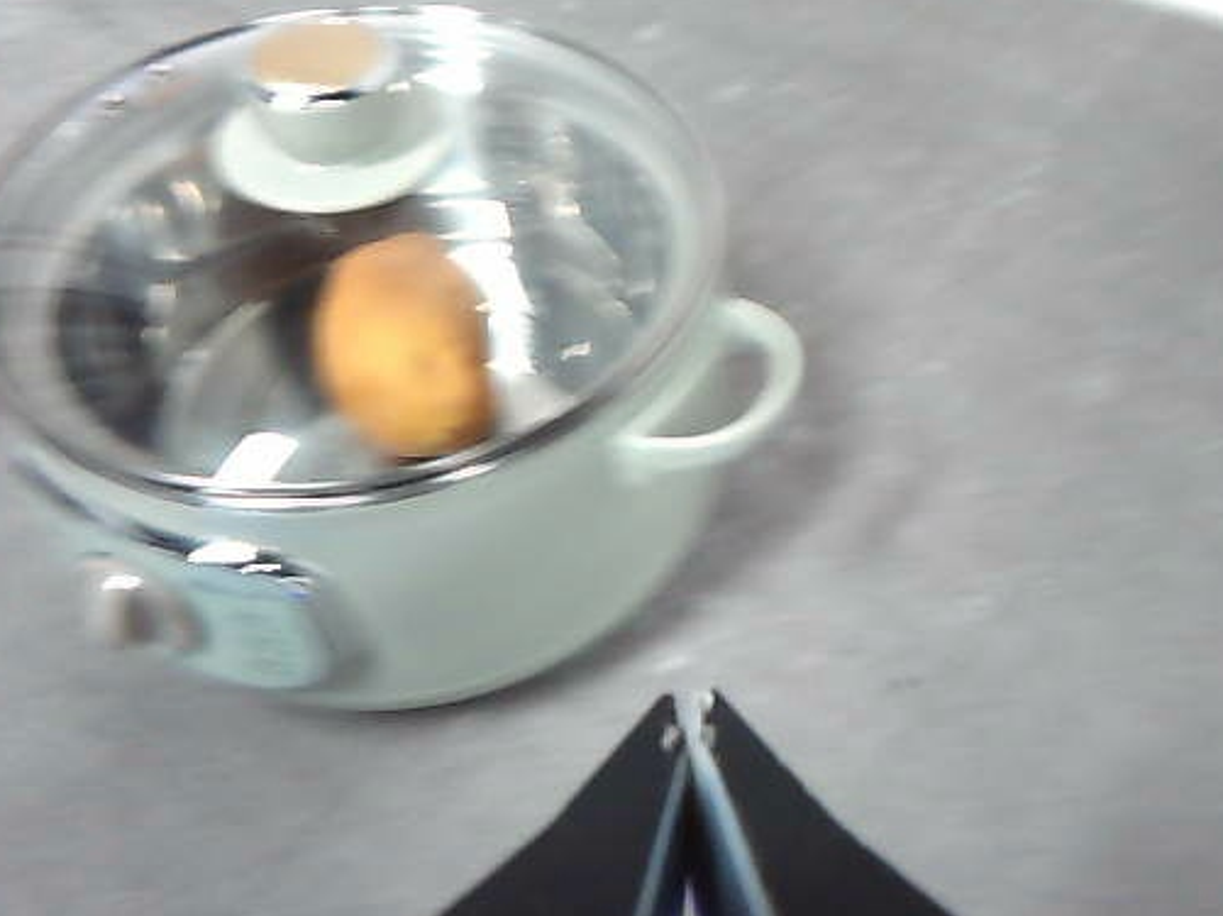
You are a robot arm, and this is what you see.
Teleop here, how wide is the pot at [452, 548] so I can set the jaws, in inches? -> About 9.1 in.
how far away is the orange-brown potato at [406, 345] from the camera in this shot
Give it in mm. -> About 384 mm.
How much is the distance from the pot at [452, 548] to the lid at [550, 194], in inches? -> About 7.2 in.
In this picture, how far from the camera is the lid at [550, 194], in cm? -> About 44.1 cm.
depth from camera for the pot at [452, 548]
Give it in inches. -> About 12.6 in.
